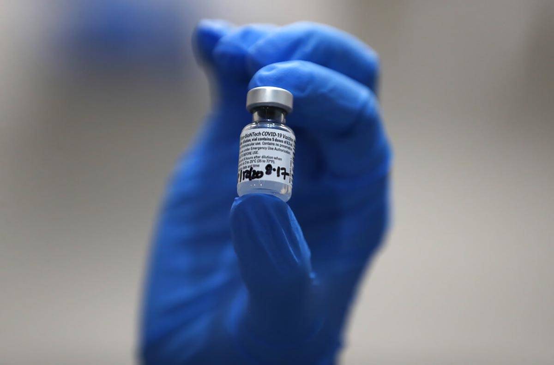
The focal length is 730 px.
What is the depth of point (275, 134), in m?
0.205
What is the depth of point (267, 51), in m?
0.256
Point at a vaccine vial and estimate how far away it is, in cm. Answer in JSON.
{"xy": [267, 145], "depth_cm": 20.4}
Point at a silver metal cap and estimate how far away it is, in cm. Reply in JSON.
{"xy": [269, 98], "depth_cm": 21.2}
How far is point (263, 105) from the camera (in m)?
0.213
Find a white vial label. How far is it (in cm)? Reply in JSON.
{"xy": [266, 155], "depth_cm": 20.3}
